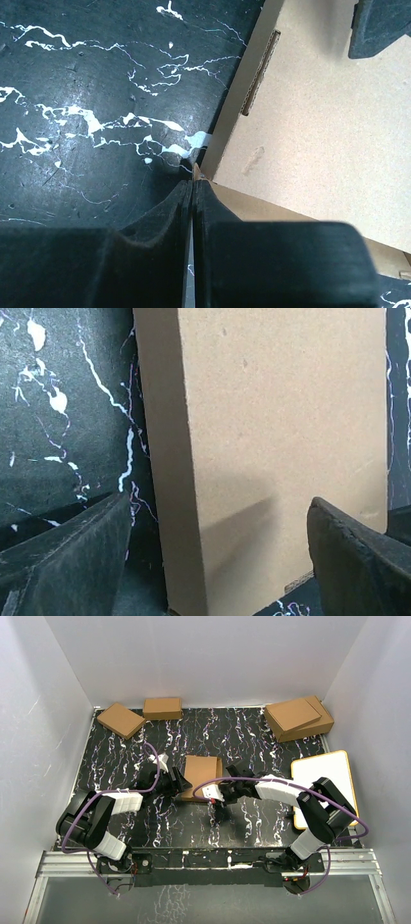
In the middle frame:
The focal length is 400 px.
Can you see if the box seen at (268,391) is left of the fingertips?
no

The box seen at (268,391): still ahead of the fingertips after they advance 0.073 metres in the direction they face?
no

